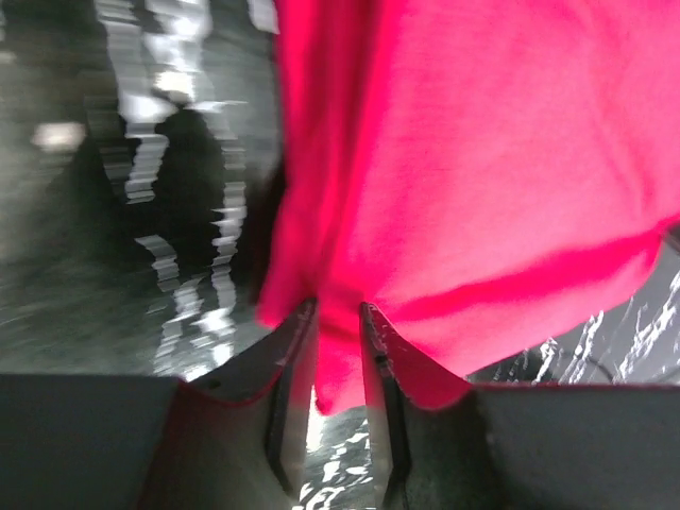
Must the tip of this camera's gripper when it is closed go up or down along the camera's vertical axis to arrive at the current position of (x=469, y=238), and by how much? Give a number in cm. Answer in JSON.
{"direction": "up", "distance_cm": 2.7}

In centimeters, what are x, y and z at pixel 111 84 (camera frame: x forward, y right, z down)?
(9.8, -5.5, -4.2)

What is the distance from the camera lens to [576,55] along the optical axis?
0.141 meters

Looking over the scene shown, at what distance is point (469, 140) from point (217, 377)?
0.106 m

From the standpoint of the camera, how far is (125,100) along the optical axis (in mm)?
101

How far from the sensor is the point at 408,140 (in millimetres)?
125

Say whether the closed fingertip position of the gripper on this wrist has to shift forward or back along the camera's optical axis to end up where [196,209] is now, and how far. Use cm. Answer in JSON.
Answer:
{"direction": "back", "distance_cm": 2.7}

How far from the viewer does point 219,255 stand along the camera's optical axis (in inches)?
5.19

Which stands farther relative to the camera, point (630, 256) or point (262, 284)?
point (630, 256)

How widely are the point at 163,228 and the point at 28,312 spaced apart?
4.1 cm

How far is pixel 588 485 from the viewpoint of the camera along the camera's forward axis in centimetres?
3.0

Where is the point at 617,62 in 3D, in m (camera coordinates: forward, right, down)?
(0.153, 0.103, -0.074)

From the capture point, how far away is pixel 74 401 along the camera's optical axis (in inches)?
1.30

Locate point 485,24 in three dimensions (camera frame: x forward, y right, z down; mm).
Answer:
(120, 42, -68)

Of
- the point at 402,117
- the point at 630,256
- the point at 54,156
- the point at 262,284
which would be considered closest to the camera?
the point at 54,156

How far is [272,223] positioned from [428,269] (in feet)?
0.195

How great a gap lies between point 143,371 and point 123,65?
9.3 cm

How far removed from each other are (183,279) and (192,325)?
1.8 cm

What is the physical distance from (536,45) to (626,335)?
0.317m

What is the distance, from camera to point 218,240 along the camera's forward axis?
0.129 metres

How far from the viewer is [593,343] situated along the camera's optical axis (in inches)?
12.70

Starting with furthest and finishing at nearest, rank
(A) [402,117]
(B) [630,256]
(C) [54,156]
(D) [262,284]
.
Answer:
(B) [630,256] → (D) [262,284] → (A) [402,117] → (C) [54,156]

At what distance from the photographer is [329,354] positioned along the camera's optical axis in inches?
6.30

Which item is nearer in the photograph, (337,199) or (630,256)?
(337,199)

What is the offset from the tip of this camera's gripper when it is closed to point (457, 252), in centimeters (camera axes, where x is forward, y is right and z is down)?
(0.7, 4.5, -2.2)

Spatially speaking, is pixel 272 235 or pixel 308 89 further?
pixel 272 235

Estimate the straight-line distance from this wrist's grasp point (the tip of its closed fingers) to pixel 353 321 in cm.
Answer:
0.9
